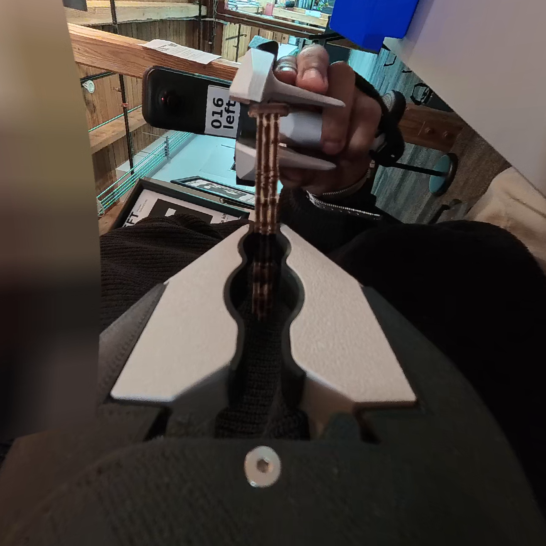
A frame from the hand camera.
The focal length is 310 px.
Question: pixel column 188, row 240 vs pixel column 301, row 352, which is further away
Answer: Probably pixel column 188, row 240.

Question: Say which is more distant from the camera: pixel column 527, row 410 or pixel column 147, row 427.
Answer: Pixel column 527, row 410 sits farther back.

Question: I'm trying to figure out if pixel column 431, row 186 or pixel column 342, row 308 is closer to the camera. Which?
Answer: The closer one is pixel column 342, row 308.

